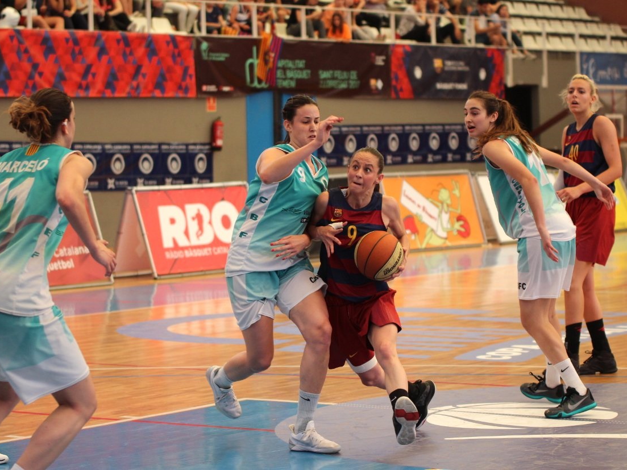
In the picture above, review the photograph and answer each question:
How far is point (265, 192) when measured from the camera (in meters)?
5.72

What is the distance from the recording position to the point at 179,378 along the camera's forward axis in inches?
314

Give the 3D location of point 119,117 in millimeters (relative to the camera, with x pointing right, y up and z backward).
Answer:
(-3250, 1973, -17876)

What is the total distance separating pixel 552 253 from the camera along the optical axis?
19.5 ft

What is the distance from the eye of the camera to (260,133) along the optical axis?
784 inches

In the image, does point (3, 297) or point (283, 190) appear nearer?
point (3, 297)

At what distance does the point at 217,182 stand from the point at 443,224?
4.07 meters

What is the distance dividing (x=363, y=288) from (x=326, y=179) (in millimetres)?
700

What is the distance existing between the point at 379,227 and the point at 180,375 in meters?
2.93

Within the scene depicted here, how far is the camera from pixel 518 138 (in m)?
6.22

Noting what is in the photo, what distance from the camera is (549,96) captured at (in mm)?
24363

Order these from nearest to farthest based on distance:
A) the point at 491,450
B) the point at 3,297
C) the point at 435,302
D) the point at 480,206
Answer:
1. the point at 3,297
2. the point at 491,450
3. the point at 435,302
4. the point at 480,206

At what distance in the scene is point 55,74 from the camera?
16.7 m

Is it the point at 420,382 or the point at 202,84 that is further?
the point at 202,84

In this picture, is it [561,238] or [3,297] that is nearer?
[3,297]

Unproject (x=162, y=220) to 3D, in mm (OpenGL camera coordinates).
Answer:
(-2216, 217, -15674)

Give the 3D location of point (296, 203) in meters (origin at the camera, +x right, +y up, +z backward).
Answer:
(-0.09, 0.17, -5.75)

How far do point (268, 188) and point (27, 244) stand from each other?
1.61 metres

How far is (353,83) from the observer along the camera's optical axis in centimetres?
2099

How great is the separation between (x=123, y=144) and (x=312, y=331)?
12.9m

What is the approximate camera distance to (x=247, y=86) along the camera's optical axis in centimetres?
1932

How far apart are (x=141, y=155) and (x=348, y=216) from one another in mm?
12836

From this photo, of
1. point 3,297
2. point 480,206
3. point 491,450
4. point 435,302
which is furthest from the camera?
point 480,206
